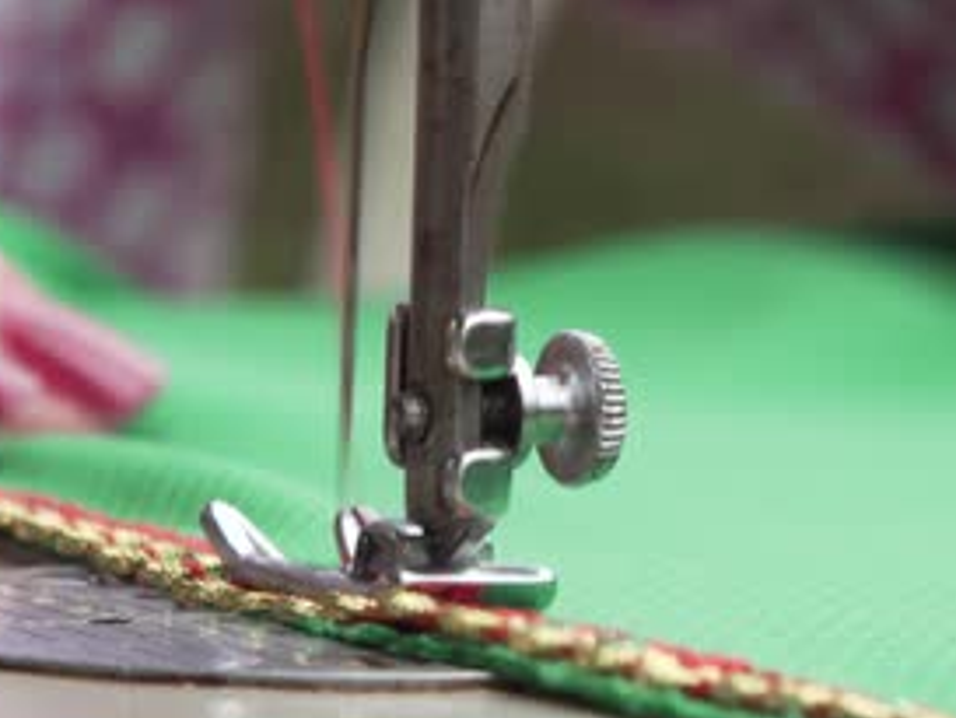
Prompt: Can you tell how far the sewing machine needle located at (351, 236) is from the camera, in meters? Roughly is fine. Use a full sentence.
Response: The sewing machine needle located at (351, 236) has a depth from the camera of 0.35 m.

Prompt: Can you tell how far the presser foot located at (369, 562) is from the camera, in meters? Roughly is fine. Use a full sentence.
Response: The presser foot located at (369, 562) has a depth from the camera of 0.34 m.

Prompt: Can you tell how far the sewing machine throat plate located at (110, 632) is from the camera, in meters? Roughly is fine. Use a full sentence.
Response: The sewing machine throat plate located at (110, 632) has a depth from the camera of 0.34 m.

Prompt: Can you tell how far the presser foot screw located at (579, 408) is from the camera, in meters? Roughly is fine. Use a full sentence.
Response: The presser foot screw located at (579, 408) has a depth from the camera of 0.33 m.

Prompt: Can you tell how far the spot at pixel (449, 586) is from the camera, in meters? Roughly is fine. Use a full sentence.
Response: The spot at pixel (449, 586) has a depth from the camera of 0.34 m.

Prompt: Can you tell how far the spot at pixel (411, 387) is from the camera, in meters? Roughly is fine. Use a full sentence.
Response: The spot at pixel (411, 387) has a depth from the camera of 0.34 m.

